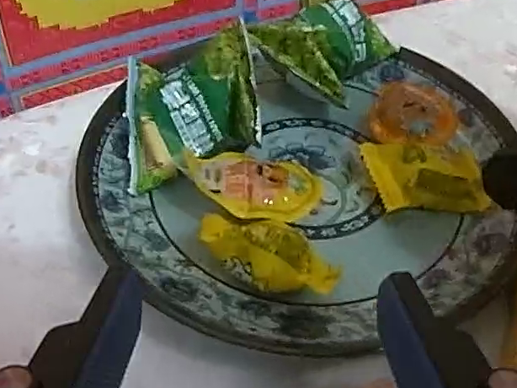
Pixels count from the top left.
Hit the blue-patterned plate at (461, 261) sideways toward the nearest side edge of the frame. Which way is that, left or right?
Answer: right
Would the horizontal pixel coordinate of the centre be smaller than that of the blue-patterned plate at (461, 261)?
Answer: yes
